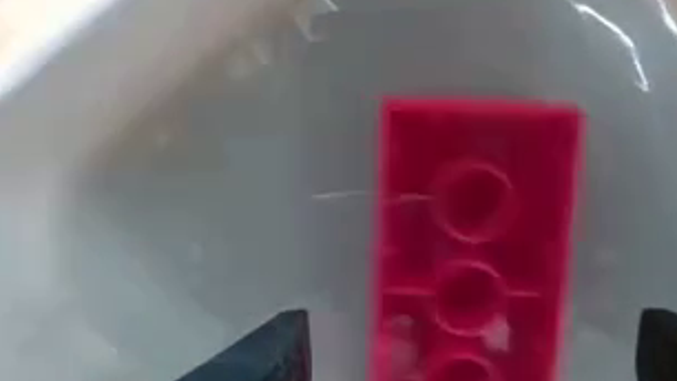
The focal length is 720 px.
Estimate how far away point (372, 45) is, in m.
0.134
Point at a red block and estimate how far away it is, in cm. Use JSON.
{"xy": [476, 156], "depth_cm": 11.3}
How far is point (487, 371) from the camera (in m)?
0.116
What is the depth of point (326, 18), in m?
0.132
